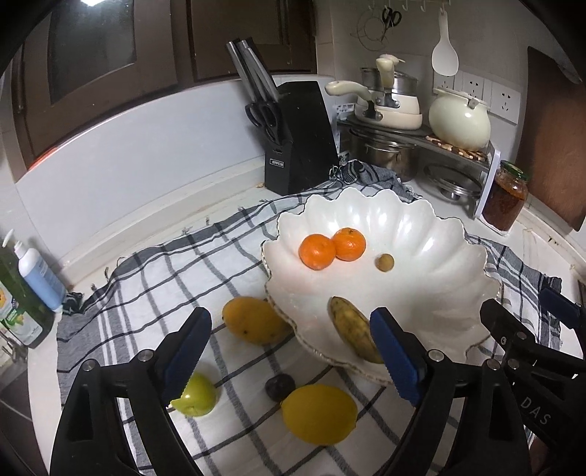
**Question:** Please estimate how far the spot at pixel (265,360) lies from the spot at pixel (463,326). I need it in inches.
**Answer:** 8.8

**Question:** Identify whichever of the spot at pixel (310,401) and the spot at pixel (453,227) lies farther from the camera.
**Answer:** spot at pixel (453,227)

**Question:** Checking: how far is the spot at pixel (299,207) from the spot at pixel (310,401) (inches)?
**Answer:** 12.8

**Question:** Please tell me the depth of the spot at pixel (463,326) as seen from the camera. I need it in inches.
**Answer:** 7.3

**Question:** distance the spot at pixel (298,343) and the spot at pixel (453,227)
I need it in inches.
**Answer:** 10.5

**Question:** Find how much deeper the spot at pixel (150,80) is than the spot at pixel (265,360) in this image. I need it in inches.
**Answer:** 1.6

**Question:** Less than 5 inches between the lens and the spot at pixel (298,343)?
**Answer:** no

